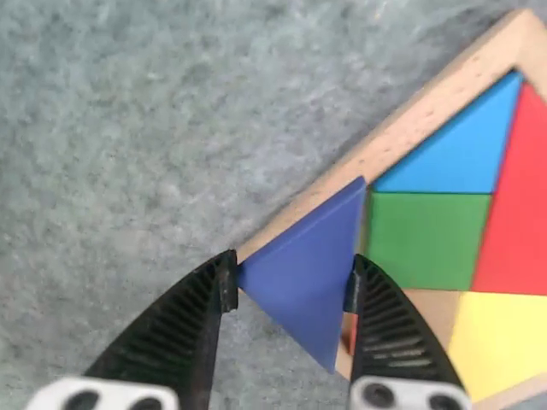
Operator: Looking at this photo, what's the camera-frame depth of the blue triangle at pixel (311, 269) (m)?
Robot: Somewhere near 0.119 m.
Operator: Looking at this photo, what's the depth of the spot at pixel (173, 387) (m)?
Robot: Somewhere near 0.078 m.
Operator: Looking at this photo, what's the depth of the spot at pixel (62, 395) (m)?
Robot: Somewhere near 0.073 m.
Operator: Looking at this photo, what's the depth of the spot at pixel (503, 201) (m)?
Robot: Somewhere near 0.124 m.
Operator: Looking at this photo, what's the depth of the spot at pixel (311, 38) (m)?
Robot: Somewhere near 0.118 m.
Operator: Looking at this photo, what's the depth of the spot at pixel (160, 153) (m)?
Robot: Somewhere near 0.139 m.
